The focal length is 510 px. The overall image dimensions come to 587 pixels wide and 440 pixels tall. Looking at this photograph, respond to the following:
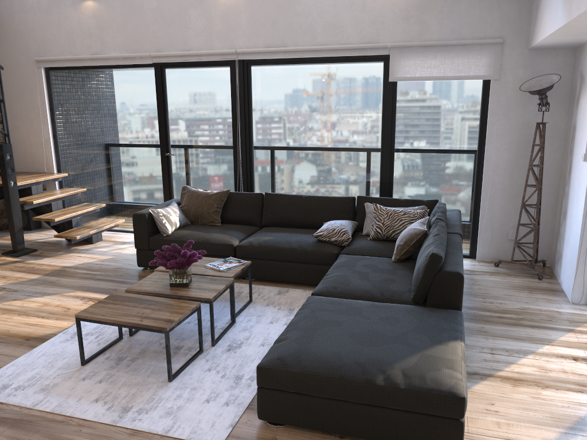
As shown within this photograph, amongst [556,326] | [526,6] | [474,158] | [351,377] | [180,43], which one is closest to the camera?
[351,377]

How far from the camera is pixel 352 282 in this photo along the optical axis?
11.6 ft

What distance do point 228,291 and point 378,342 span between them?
2.04m

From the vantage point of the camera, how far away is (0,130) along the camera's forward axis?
537 cm

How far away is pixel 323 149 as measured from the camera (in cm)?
552

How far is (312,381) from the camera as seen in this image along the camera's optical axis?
2436 mm

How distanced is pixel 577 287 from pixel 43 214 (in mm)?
5754

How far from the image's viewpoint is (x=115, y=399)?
284cm

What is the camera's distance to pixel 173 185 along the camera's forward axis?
617 cm

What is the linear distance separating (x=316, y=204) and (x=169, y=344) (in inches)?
98.3

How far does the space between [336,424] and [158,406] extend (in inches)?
39.0

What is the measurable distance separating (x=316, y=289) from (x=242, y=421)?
114 centimetres

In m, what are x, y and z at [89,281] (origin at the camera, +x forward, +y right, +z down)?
(4.74, -1.90, 0.50)

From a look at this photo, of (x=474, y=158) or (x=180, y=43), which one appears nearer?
(x=474, y=158)

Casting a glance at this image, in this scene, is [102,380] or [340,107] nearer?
[102,380]

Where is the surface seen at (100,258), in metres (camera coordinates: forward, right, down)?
(5.44, -2.06, 0.32)

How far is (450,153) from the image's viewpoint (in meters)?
5.15

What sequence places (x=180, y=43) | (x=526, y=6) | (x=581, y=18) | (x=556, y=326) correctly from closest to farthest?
(x=581, y=18) < (x=556, y=326) < (x=526, y=6) < (x=180, y=43)

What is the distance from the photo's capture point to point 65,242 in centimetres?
608

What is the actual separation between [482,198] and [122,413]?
3882mm

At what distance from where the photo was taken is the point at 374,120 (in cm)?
529

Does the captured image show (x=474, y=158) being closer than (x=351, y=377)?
No

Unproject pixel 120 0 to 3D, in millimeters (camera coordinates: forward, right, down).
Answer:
(5710, -1942, -2557)
